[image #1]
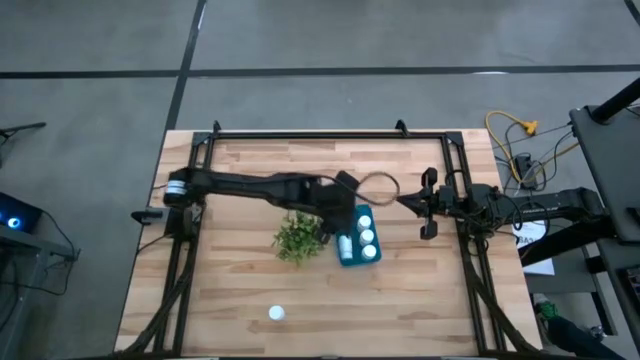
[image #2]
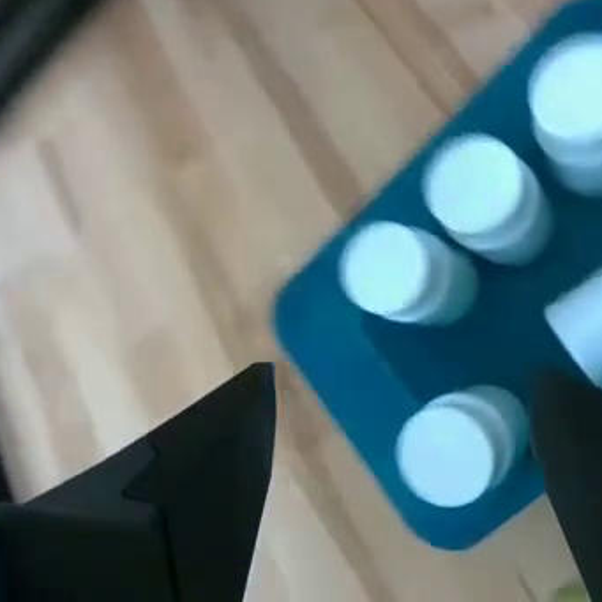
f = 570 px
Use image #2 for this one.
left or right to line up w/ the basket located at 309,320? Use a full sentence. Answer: To bring the tool in line with the basket located at 309,320, nudge it left.
